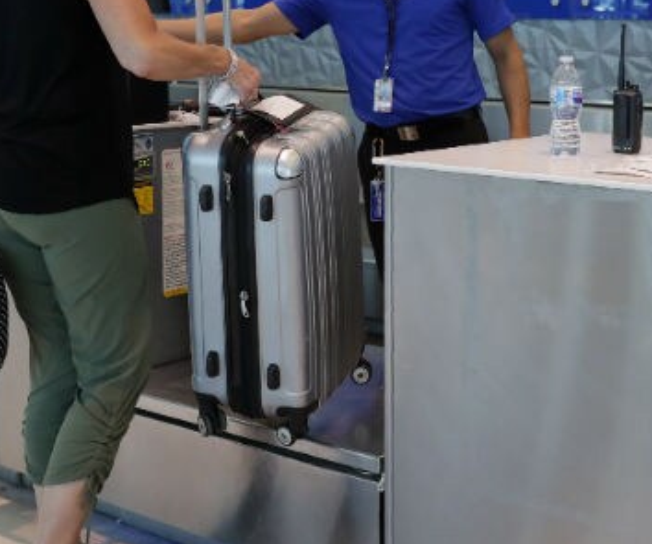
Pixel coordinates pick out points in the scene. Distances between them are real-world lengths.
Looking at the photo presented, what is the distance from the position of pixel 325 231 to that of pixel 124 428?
557 millimetres

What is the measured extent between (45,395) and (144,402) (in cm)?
54

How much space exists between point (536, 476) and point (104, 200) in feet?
3.06

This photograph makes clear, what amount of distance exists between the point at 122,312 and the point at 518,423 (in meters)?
0.76

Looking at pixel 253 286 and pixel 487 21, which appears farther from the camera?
pixel 487 21

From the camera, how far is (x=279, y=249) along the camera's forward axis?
2.73 meters

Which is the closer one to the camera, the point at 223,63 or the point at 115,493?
the point at 223,63

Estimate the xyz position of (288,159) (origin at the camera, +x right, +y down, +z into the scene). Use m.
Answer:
(-0.07, -0.21, 2.70)

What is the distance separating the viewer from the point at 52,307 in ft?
8.99

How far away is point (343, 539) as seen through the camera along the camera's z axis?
2919 mm

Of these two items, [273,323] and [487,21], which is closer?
[273,323]

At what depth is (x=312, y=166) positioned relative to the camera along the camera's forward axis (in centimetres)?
277

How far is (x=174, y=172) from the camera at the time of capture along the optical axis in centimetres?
371

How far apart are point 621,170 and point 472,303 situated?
0.36 m

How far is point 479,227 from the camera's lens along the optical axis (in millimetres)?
2593

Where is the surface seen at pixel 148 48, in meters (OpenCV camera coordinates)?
(-0.31, -0.39, 2.43)

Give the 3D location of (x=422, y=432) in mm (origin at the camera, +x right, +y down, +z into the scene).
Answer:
(183, 305, 2736)

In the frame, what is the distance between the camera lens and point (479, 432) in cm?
265

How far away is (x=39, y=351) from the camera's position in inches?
110

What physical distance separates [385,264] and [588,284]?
43cm

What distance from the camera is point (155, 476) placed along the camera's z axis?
10.8 feet
